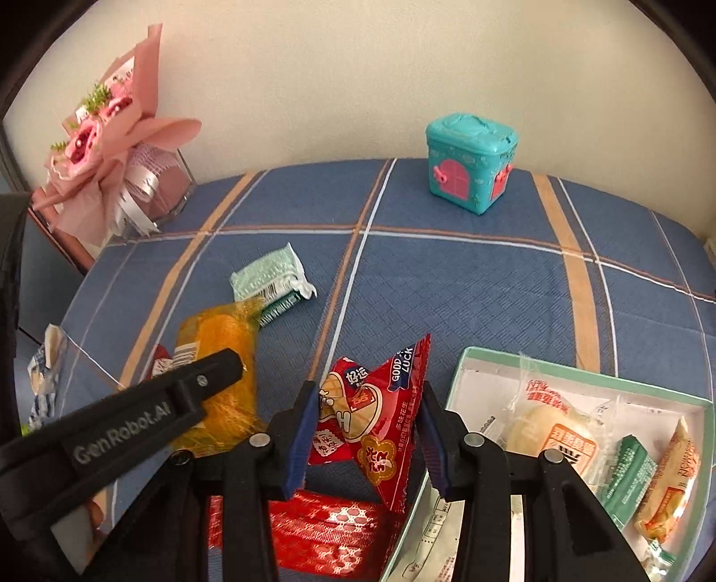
Does pixel column 168, row 287 fall at a range of less than 19 inches from the camera? Reply YES or NO. -> YES
If I'm looking through this camera, how far away is pixel column 549, row 302? I need it in inches. -> 7.4 inches
Estimate how far from the lens pixel column 365, row 79 is. I need it in inches. -> 10.6 inches
Roughly how far is pixel column 390, row 428 from pixel column 549, row 302 in the actual scene? I need it in inches. -> 6.9 inches
Depth of pixel column 525, row 166 minus depth of pixel column 390, row 428? I need it in inches. -> 8.1 inches
What's the camera's distance to pixel column 269, row 478? I need it in inches. -> 2.4 inches
So how far away from us is pixel column 489, row 370 in this picture? I need it in inches. -> 6.3 inches
